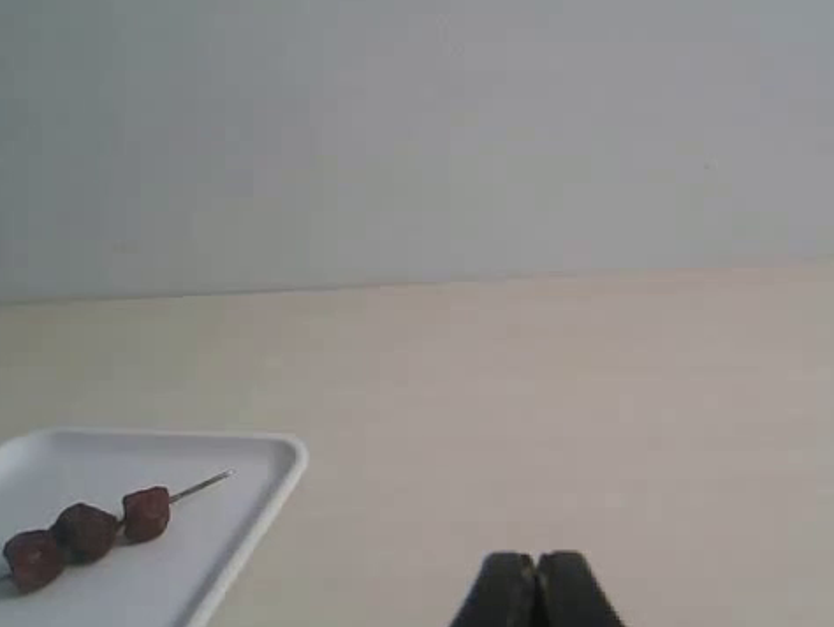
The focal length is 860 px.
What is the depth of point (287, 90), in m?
0.608
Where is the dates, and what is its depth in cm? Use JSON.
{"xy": [87, 534], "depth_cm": 41.1}
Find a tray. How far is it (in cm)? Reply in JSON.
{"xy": [238, 513], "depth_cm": 45.2}
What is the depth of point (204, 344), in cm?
62.6
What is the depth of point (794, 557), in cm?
38.8
